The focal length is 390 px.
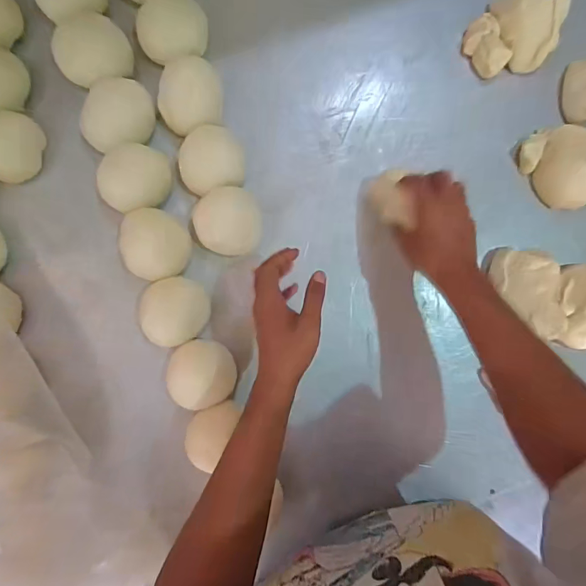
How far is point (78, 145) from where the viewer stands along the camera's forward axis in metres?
0.532

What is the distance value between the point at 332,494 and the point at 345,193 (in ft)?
1.424

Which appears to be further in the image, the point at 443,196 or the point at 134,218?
the point at 134,218

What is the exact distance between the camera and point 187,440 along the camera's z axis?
535 millimetres

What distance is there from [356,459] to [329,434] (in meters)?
0.054

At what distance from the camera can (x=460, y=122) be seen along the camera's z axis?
23.04 inches

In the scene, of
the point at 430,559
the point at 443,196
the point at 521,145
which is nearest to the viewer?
the point at 430,559

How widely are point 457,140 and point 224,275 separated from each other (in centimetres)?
39.7

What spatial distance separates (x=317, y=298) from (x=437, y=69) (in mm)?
422

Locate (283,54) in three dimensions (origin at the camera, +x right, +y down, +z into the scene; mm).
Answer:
(-14, -332, 546)

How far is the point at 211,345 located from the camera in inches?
20.41

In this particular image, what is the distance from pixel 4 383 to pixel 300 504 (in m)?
0.436

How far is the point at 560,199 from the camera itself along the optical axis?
1.841 feet

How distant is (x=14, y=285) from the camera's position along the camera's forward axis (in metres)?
0.545

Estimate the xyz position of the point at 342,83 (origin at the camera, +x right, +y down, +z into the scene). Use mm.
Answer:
(72, -304, 569)

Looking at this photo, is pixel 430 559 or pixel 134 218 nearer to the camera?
pixel 430 559

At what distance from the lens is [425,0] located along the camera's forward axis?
0.567 meters

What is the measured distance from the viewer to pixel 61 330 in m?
0.552

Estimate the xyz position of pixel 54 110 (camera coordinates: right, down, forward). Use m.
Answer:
(-0.324, -0.248, 0.533)

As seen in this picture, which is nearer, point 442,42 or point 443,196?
point 443,196

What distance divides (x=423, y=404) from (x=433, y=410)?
17 mm

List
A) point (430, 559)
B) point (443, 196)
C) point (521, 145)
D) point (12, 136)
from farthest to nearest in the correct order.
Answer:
point (521, 145) > point (12, 136) > point (443, 196) > point (430, 559)

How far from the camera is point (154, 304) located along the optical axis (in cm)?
50.2
